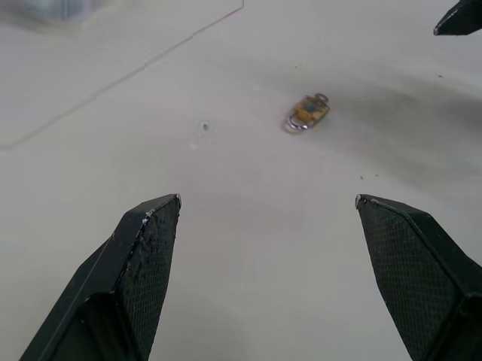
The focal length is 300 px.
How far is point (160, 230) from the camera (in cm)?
8.0
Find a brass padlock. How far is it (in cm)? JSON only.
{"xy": [312, 109], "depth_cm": 24.2}
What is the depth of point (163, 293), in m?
0.08
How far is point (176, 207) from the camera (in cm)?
9.8
